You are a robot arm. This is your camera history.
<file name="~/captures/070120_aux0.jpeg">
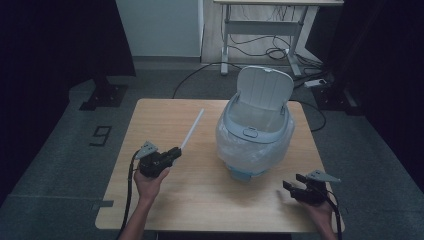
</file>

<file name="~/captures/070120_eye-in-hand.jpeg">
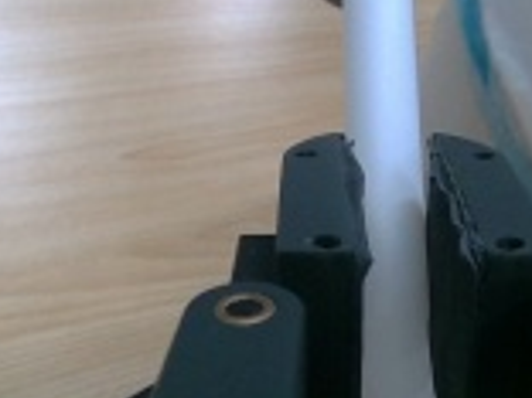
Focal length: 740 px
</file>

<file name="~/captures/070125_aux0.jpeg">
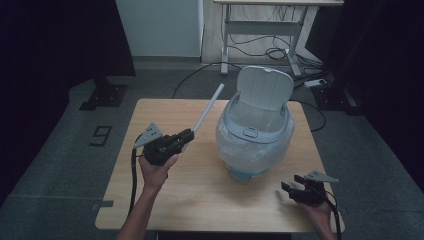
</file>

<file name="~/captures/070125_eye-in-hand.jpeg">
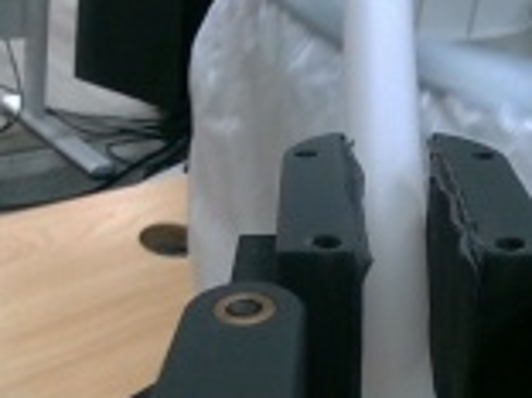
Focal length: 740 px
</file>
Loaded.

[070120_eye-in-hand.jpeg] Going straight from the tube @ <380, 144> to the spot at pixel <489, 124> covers 0.18 meters.
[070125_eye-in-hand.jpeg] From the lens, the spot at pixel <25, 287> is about 0.49 meters away.
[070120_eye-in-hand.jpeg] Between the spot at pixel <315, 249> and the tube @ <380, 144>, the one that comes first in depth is the spot at pixel <315, 249>.
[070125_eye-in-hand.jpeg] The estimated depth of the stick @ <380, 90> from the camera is 0.12 meters.
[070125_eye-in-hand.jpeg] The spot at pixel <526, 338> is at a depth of 0.08 meters.
